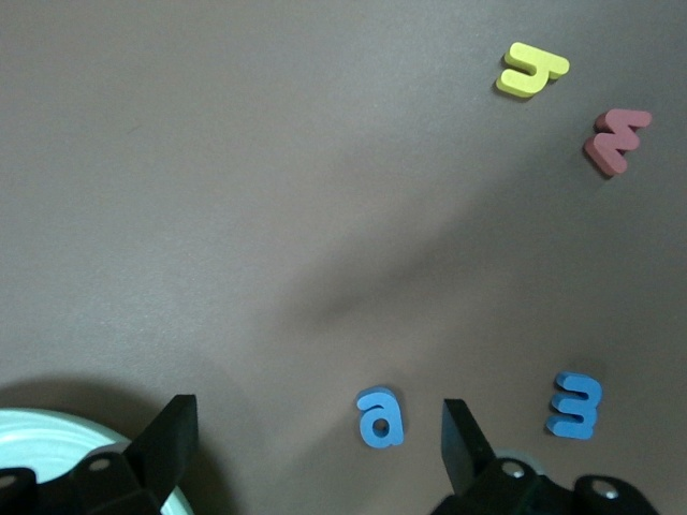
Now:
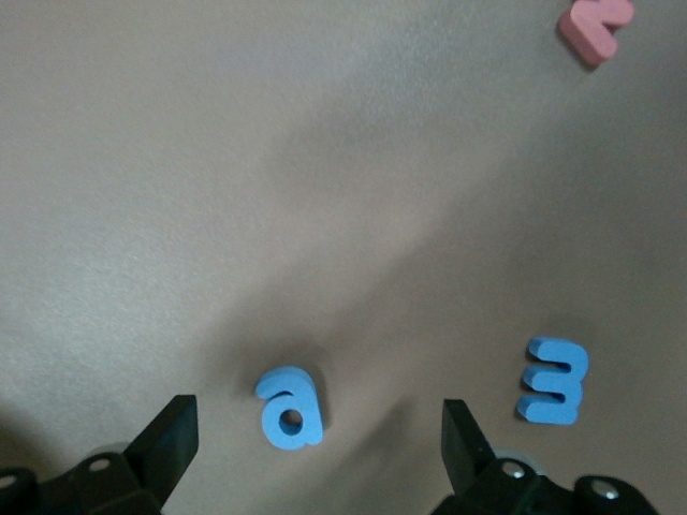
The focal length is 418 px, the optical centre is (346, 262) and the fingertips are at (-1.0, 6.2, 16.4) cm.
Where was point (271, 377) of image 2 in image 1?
[368, 394]
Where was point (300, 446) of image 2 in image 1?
[386, 446]
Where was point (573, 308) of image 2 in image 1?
[591, 351]
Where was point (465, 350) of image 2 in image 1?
[508, 380]
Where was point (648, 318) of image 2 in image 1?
[649, 361]
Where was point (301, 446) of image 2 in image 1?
[387, 446]
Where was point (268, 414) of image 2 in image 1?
[365, 421]
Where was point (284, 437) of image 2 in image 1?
[375, 438]
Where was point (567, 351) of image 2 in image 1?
[585, 383]
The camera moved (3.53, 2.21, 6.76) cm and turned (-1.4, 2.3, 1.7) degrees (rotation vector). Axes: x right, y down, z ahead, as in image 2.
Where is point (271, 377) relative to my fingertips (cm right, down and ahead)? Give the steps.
In image 1: (368, 394)
Lens distortion: small
With the camera's turn undone = (368, 394) rotated by (1.4, -2.3, -1.7) degrees = (355, 382)
Disparity in x = 355 - 271 = 84 px
Pixels from centre = 355 - 346 = 9 px
Depth = (focal length · move right - pixels from centre · move ahead) / disparity = (418 · 3.53 - 9 · 6.76) / 84 = (1475.54 - 60.84) / 84 = 1414.7 / 84 = 16.8 cm
Right of the camera = (x - centre x) · depth / focal length = (271 - 346) · 16.8 / 418 = -3.0 cm
Down from the camera = (y - centre y) · depth / focal length = (377 - 262) · 16.8 / 418 = 4.6 cm
Offset = (right, down, depth) - fingertips = (-3.0, 4.6, 16.8) - (-1.0, 6.2, 16.4) = (-2.0, -1.6, 0.4) cm
Between the fingers? maybe
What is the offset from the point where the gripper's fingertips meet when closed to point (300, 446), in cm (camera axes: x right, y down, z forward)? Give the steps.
In image 1: (386, 446)
Lens distortion: small
With the camera's turn undone = (386, 446) rotated by (1.4, -2.3, -1.7) degrees = (374, 432)
Disparity in x = 374 - 300 = 74 px
Pixels from centre = 374 - 346 = 28 px
Depth = (focal length · move right - pixels from centre · move ahead) / disparity = (418 · 3.53 - 28 · 6.76) / 74 = (1475.54 - 189.28) / 74 = 1286.26 / 74 = 17.4 cm
Right of the camera ≈ -2.0 cm
Down from the camera ≈ 7.8 cm
Offset = (right, down, depth) - fingertips = (-2.0, 7.8, 17.4) - (-1.0, 6.2, 16.4) = (-1.0, 1.6, 1.0) cm
Between the fingers? maybe
